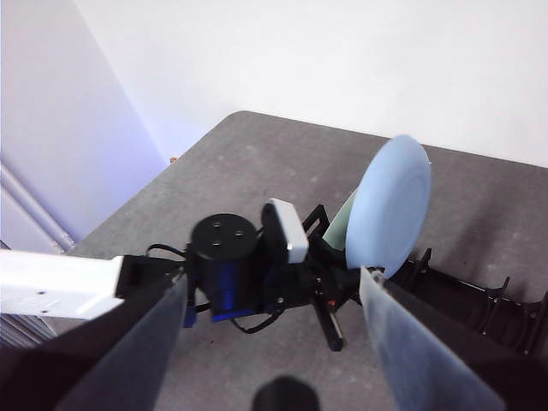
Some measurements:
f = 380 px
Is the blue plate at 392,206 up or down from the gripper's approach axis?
To aim directly at the blue plate at 392,206, the end effector must shift, in its own frame, down.
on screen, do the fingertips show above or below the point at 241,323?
The fingertips appear above the point at 241,323 in the image.
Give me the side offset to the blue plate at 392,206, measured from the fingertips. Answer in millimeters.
Taken left-right from the claw, the blue plate at 392,206 is located 119 millimeters to the right.
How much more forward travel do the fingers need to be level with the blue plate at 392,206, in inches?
For the fingertips to be even with the blue plate at 392,206, the arm must advance 10 inches.
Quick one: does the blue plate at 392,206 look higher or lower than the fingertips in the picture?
The blue plate at 392,206 is higher in the picture.
